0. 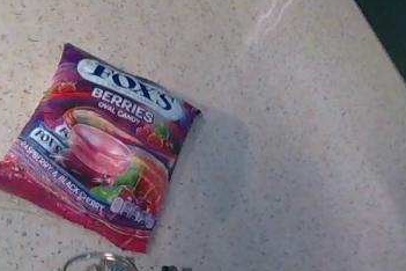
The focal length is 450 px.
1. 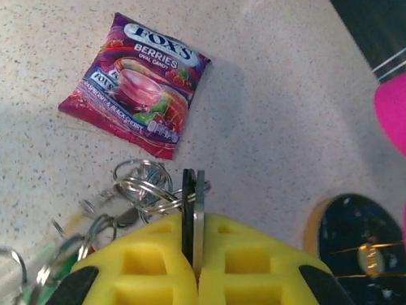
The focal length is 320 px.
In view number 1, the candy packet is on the left.
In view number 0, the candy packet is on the left.
